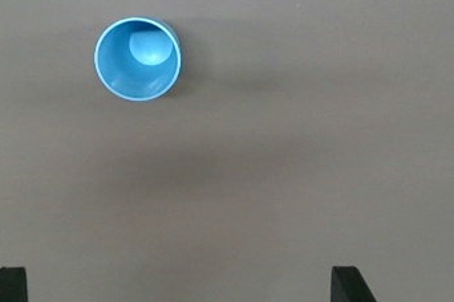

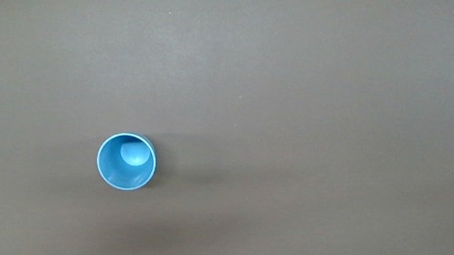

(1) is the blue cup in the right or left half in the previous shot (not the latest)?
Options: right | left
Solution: left
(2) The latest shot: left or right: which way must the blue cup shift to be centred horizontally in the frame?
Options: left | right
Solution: right
